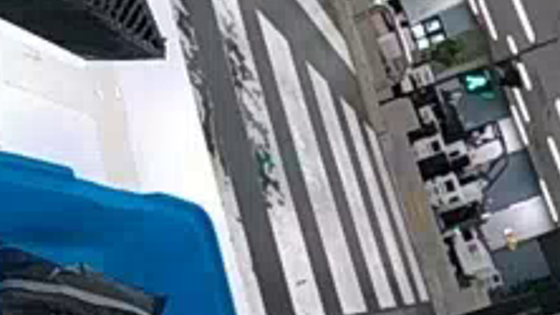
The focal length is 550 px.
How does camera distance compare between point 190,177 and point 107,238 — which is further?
point 190,177

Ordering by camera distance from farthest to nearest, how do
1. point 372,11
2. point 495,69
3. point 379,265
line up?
point 372,11, point 495,69, point 379,265

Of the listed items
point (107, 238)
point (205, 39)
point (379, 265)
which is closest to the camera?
point (107, 238)

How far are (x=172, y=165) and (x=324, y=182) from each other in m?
3.39

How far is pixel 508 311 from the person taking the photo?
1462 mm

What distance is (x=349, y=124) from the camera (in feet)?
18.52

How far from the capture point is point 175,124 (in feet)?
2.27

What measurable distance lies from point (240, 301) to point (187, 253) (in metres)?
0.19

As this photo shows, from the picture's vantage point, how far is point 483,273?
7939 millimetres

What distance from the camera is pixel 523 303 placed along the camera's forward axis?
145.0cm

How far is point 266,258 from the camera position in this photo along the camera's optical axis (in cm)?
262.3

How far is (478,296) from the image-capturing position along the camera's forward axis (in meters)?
7.17

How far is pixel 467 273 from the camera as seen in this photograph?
799.3 centimetres

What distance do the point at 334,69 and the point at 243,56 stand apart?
2693 mm

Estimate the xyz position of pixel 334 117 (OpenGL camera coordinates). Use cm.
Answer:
(51.3, 36.7, -509.9)

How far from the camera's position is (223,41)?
3.21 meters

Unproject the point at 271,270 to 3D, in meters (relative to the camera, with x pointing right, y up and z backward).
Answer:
(-0.038, -0.547, -2.631)

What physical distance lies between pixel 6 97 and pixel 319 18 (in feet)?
19.46

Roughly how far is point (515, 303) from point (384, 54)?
6708mm

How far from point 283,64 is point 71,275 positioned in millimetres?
3887

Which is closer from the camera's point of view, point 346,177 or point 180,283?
point 180,283

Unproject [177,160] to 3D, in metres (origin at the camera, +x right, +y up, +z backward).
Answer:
(-0.116, -0.005, -0.668)

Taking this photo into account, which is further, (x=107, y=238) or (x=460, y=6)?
(x=460, y=6)
